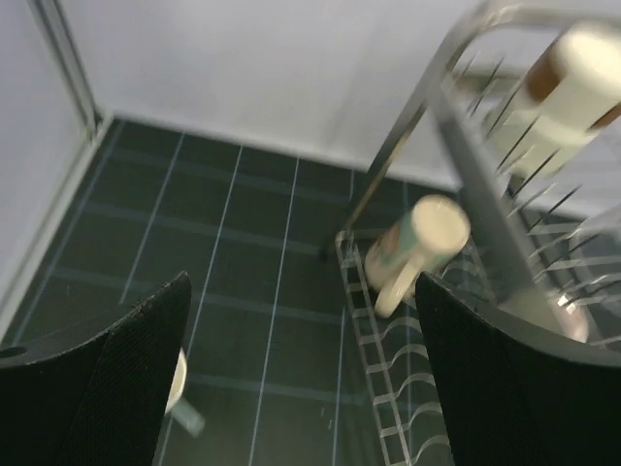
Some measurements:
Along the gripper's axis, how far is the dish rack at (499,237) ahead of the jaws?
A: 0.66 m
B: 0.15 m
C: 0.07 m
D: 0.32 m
C
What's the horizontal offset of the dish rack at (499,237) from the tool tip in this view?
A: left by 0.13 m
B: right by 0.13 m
B
